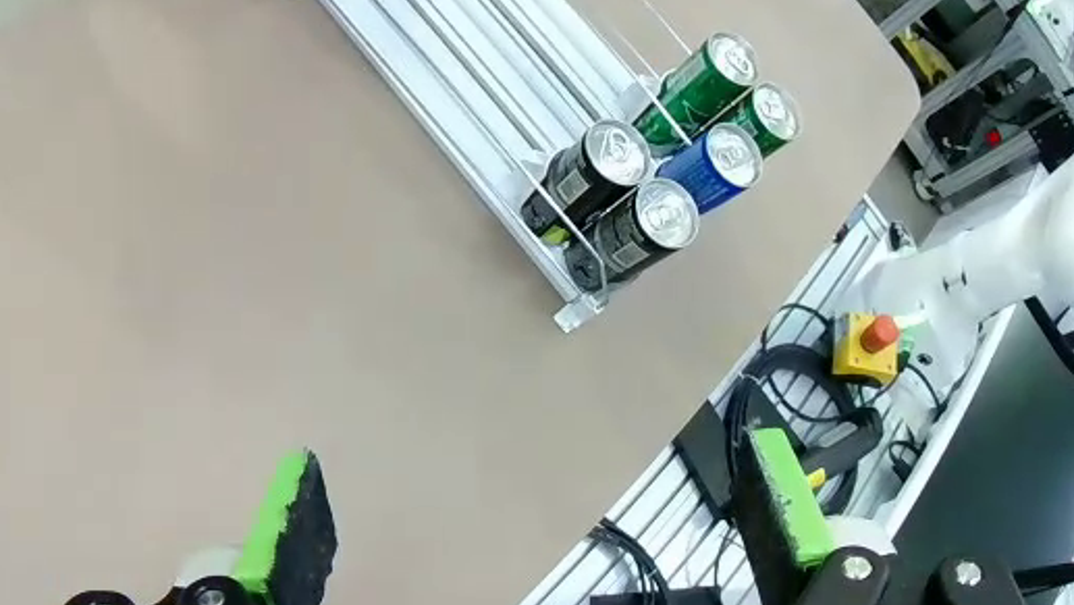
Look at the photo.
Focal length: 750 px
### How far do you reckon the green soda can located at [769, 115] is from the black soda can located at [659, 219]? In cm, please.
14.6 centimetres

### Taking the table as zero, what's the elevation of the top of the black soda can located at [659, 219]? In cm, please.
12.5 centimetres

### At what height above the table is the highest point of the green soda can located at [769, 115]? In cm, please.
14.1 centimetres

